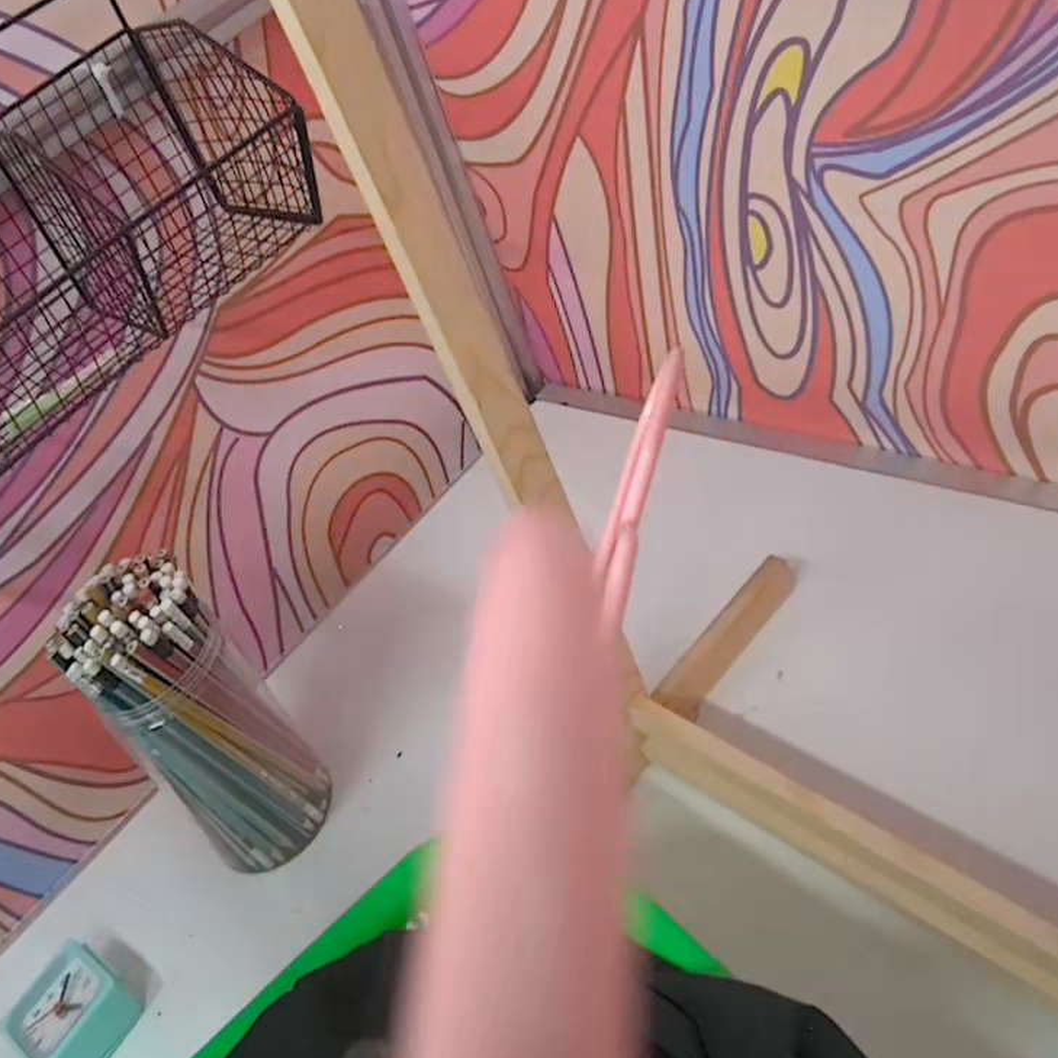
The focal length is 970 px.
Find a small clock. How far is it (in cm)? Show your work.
Position in the image: (73, 1016)
Opposite edges: (31, 985), (113, 1053)
Size in pixels = √((113 - 31)² + (1053 - 985)²) = 107 px
Actual size ≈ 6.5 cm
Distance from the camera = focal length × actual size / size in pixels = 970 × 6.5 / 107 = 58.9 cm
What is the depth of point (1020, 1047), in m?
0.387
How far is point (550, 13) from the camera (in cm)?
64.5
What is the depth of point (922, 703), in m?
0.510
